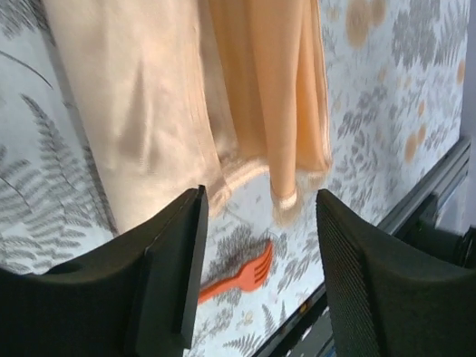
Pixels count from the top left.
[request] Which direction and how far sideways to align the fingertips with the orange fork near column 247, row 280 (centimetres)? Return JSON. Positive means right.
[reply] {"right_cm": -0.9}
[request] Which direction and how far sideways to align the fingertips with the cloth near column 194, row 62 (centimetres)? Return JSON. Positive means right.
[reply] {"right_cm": -3.7}
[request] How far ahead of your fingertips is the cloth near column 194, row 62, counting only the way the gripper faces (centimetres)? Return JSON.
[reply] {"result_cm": 9.0}
